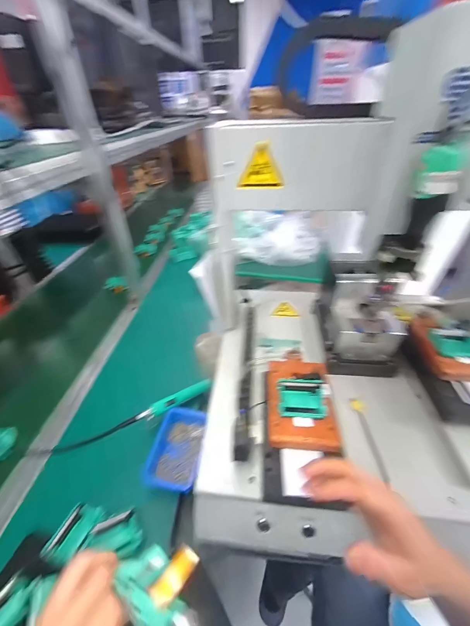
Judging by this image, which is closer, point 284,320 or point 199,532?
point 199,532

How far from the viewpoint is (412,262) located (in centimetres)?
39.7

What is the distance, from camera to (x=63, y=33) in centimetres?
52.1

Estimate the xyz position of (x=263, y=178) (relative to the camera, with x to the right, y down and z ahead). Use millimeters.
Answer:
(49, -230, 428)

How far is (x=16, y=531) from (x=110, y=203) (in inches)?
30.32

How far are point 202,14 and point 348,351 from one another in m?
2.503

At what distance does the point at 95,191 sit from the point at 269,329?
2.049 ft

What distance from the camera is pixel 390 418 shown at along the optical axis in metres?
0.465

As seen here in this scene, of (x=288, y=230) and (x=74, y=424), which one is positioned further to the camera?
(x=288, y=230)

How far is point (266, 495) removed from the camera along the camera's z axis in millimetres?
346

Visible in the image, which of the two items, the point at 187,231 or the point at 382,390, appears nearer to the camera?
the point at 382,390

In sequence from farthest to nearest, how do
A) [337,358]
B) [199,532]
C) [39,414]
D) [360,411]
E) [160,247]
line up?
[160,247], [39,414], [337,358], [360,411], [199,532]

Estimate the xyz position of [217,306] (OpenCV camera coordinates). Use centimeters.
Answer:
(-4.3, -1.6, 60.7)

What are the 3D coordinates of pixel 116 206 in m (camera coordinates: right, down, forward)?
(-0.356, -0.321, 0.748)

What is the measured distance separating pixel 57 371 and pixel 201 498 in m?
0.631

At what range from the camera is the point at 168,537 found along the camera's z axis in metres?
0.475

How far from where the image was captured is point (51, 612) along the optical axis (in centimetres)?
18.6

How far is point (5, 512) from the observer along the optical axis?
1.536 feet

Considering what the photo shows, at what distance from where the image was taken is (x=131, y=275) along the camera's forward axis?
2.918 ft

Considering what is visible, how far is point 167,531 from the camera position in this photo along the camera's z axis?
0.478 m

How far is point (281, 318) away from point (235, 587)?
3.266ft

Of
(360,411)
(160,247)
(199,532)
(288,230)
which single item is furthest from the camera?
(160,247)

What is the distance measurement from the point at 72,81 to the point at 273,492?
91.2 centimetres
